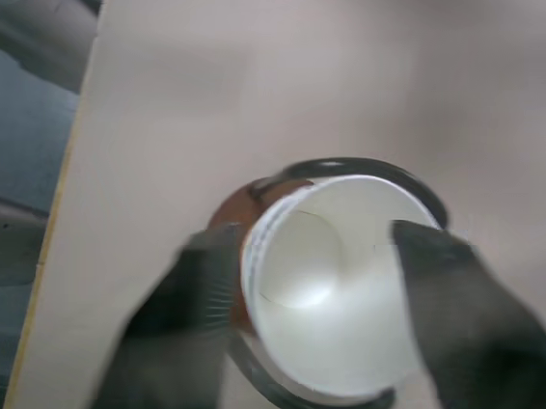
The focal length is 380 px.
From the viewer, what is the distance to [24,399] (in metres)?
0.218

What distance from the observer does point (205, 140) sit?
0.789 ft

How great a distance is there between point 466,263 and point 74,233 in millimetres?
215

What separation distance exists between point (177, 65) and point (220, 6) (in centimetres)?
5.0

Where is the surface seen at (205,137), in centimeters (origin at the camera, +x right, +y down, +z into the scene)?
(-4.2, -4.2, 24.1)

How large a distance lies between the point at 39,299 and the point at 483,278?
0.762 ft

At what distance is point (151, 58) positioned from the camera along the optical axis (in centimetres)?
23.7

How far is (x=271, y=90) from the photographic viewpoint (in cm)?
25.1

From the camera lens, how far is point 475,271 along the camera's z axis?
2.87 inches

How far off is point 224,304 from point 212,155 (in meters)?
0.170

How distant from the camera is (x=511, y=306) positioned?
6.8cm

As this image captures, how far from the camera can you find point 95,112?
8.98 inches

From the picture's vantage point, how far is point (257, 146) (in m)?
0.246

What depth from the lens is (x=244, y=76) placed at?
24.8cm

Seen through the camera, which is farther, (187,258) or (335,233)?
(335,233)

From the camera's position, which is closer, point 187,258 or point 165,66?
point 187,258

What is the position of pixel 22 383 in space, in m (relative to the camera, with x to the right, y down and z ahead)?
(-0.142, 0.101, 0.218)

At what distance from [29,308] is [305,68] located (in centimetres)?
22.4

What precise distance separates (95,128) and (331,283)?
169 millimetres

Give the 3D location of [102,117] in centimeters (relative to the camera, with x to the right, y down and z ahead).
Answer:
(-10.2, -5.2, 22.9)
